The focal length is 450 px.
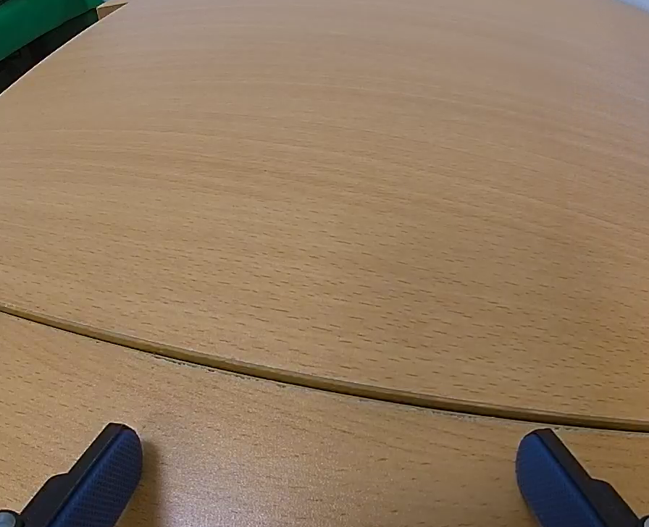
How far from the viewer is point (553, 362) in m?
0.130

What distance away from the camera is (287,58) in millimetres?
261

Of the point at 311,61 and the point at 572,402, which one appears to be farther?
the point at 311,61

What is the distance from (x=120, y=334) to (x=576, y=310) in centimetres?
15.8

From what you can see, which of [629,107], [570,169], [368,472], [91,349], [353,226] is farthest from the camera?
[629,107]

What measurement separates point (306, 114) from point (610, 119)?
7.61 inches

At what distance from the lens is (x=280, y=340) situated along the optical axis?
0.133 meters

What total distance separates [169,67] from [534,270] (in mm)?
247

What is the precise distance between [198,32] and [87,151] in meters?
0.160

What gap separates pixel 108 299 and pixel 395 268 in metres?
0.100

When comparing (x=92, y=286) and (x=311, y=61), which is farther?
(x=311, y=61)

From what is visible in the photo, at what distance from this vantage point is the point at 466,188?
0.179m

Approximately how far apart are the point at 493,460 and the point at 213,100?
21.6cm

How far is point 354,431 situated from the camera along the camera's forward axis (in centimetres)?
11.2

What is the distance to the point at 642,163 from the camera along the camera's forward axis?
0.664ft

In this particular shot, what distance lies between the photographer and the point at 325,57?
0.856ft

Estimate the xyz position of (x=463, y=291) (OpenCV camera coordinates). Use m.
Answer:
(0.047, 0.009, 0.144)

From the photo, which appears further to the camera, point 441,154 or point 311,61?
point 311,61

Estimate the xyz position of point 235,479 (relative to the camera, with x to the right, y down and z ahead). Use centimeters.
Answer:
(-2.3, 5.5, 10.3)

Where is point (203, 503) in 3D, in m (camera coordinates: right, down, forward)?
(-0.031, 0.060, 0.098)

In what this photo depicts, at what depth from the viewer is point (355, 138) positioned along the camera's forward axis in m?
0.201

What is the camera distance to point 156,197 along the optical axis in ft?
0.571

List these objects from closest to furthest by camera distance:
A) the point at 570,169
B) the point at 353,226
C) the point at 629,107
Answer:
the point at 353,226, the point at 570,169, the point at 629,107
